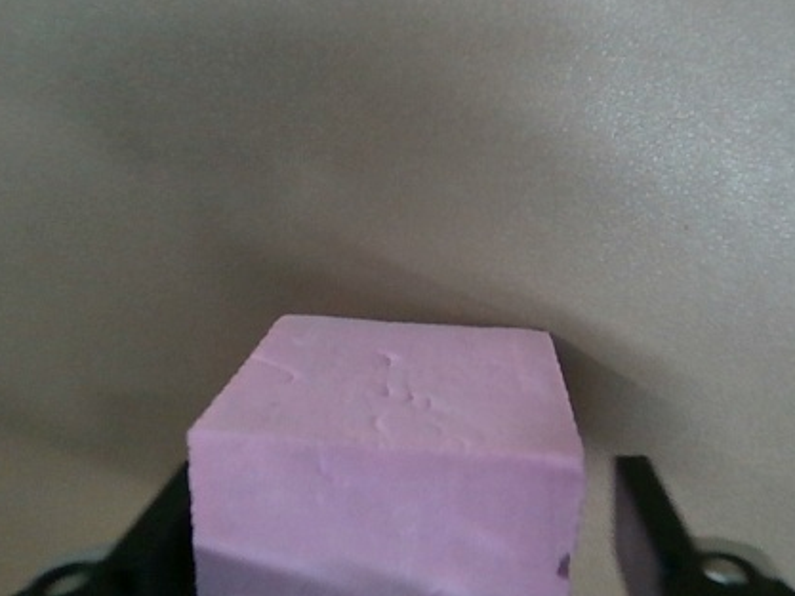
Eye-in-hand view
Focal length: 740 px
Question: vertical distance from gripper axis to the pink block located at (x=384, y=467) (end-effector frame) (millimeters)? Digits only. Use signs: + is down.
Answer: -26

Question: How far do the fingertips need to slide left or right to match up with the pink block located at (x=384, y=467) (millimeters)? Digits only. Use signs: + is right.
Answer: -2

Question: Tell me how far into the scene the pink block located at (x=384, y=467) sits, measured from the camera. [millimeters] Digits only.
Answer: 111

